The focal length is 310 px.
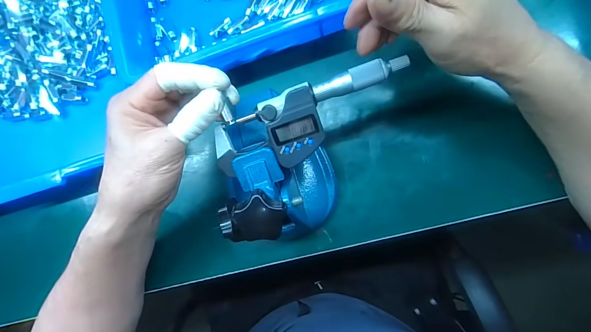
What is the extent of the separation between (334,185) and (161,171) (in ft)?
0.519

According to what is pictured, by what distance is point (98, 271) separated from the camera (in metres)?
0.268

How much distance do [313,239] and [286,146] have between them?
12.4cm

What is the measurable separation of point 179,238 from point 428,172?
0.275 meters

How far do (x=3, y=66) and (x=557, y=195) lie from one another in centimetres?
61.9

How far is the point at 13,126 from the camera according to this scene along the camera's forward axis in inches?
15.29

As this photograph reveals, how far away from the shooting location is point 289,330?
17.13 inches

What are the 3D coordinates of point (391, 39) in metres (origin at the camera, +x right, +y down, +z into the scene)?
(0.081, -0.107, 0.266)

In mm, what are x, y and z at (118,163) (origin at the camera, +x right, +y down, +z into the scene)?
(-131, -2, 232)

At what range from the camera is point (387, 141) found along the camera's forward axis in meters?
0.317

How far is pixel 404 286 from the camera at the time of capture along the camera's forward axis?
0.500 metres

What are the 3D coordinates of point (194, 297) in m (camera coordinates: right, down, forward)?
(-0.192, 0.250, 0.597)

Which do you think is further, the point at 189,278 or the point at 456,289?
the point at 456,289

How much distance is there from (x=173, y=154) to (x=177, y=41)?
0.178 m

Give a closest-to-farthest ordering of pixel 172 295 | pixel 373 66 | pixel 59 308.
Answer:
pixel 373 66, pixel 59 308, pixel 172 295

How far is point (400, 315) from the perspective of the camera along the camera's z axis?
482mm

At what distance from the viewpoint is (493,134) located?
0.294m

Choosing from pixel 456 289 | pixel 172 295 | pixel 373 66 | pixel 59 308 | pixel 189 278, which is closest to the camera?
pixel 373 66

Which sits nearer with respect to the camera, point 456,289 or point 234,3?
point 234,3

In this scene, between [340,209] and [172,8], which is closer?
[340,209]

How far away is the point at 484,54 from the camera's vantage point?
0.210 metres

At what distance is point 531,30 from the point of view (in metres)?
0.209

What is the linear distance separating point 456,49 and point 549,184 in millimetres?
174
